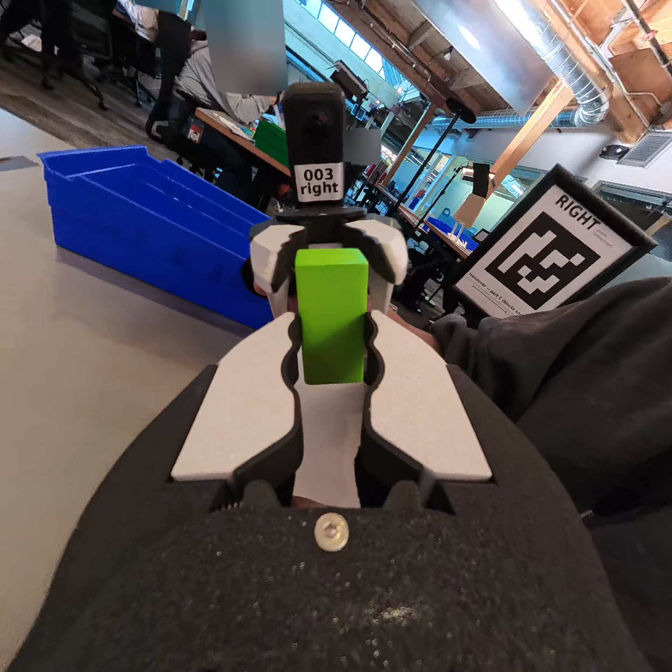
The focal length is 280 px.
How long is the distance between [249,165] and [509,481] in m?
2.239

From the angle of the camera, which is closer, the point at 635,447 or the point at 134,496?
the point at 134,496

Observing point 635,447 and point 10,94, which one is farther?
point 10,94

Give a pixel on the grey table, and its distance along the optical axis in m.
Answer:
(72, 363), 0.252 m

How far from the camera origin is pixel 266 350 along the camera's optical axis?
0.100 meters

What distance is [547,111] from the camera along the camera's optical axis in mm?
3292

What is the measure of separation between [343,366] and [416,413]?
65 mm

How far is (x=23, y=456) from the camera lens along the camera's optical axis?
193mm

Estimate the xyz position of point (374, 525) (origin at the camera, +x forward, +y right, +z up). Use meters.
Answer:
(0.050, 0.007, -0.033)

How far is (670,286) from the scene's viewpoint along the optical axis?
0.324 m

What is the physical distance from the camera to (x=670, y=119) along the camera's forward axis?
10.837 feet

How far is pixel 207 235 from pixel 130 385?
347mm

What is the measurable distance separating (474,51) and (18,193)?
4.578 m

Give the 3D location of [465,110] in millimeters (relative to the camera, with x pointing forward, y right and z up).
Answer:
(2975, 1365, 2377)

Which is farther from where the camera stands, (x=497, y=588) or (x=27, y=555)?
(x=27, y=555)

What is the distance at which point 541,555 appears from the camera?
1.94 inches

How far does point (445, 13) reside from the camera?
2.928 m

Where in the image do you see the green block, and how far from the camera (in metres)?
(330,320), 0.126 metres

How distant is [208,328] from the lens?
374mm
